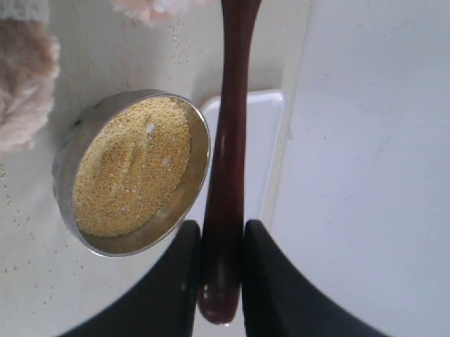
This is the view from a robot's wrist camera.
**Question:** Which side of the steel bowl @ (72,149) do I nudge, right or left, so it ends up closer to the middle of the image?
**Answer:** left

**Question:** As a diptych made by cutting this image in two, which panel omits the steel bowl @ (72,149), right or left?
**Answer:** right

